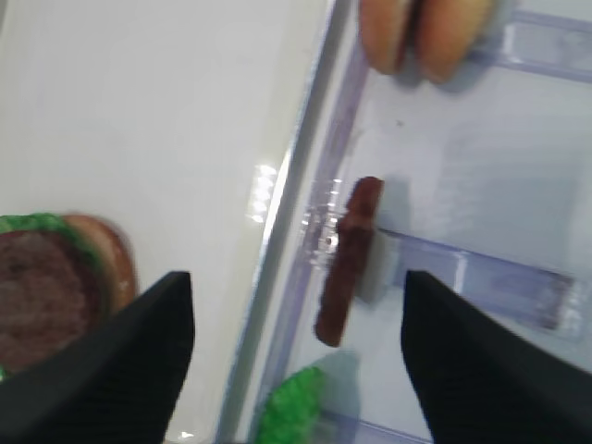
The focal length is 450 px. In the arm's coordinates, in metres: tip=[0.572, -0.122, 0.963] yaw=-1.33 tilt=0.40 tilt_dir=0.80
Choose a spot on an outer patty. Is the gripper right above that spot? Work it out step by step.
Outer patty: pixel (50, 290)
Spot straight below the gripper: (334, 256)
Offset right in the image ≈ -0.190 m
Offset up in the image ≈ -0.038 m
Image right, in the arm's axes = (cos(yaw), sin(yaw)) = (cos(-1.33), sin(-1.33)) = (0.238, -0.971)
Image up, in the arm's axes = (-sin(yaw), cos(yaw)) = (0.971, 0.238)
Move = offset right × image right + offset up × image up = -0.190 × (0.238, -0.971) + (-0.038) × (0.971, 0.238) = (-0.082, 0.175) m
Target = tip + move = (0.572, -0.122) + (-0.082, 0.175) = (0.490, 0.053) m
Distance to move = √((-0.082)² + 0.175²) = 0.193 m
Lined up (within 0.02 m)? 0.193 ≥ 0.02, so no
